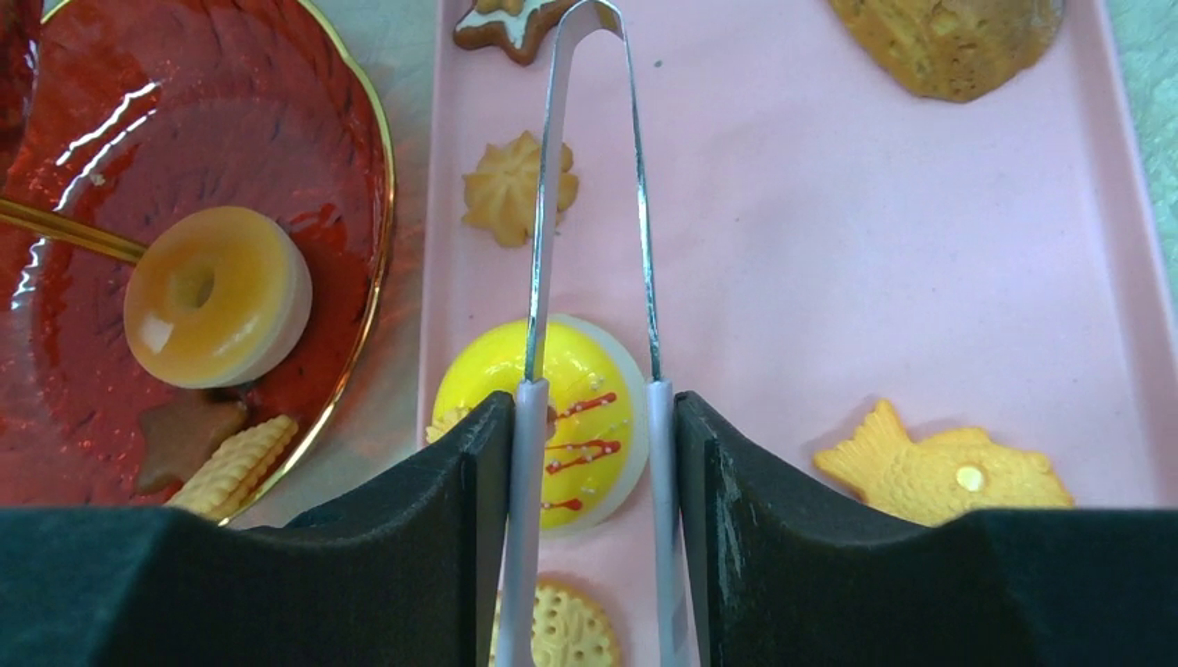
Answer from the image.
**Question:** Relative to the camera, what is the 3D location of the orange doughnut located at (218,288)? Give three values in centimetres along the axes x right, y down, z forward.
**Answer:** (-13.3, -1.9, 20.8)

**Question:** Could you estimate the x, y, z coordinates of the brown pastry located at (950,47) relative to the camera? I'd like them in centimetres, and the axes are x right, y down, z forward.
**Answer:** (10.8, -9.1, 18.4)

